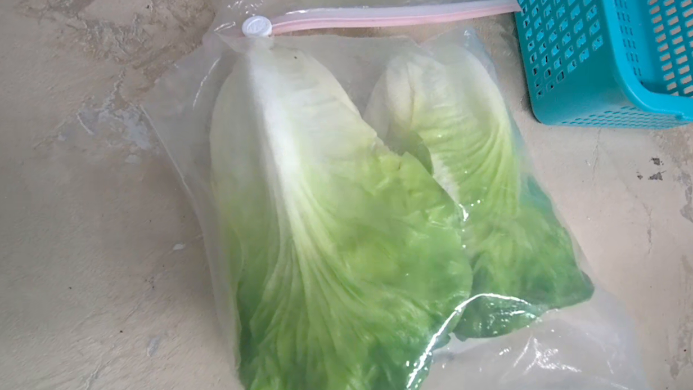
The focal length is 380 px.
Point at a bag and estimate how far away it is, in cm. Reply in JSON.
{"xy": [419, 321], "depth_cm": 16.2}
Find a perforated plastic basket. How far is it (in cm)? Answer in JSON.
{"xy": [652, 18], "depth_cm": 42.5}
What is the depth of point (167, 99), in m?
0.22
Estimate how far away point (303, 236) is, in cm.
15.8
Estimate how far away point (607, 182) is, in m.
0.38
